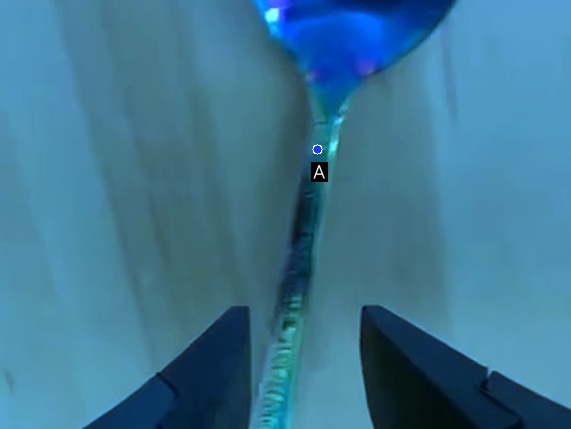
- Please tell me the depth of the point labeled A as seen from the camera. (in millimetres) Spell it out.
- one hundred eight millimetres
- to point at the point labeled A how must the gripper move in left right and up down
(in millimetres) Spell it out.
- left by zero millimetres, up by thirty-six millimetres
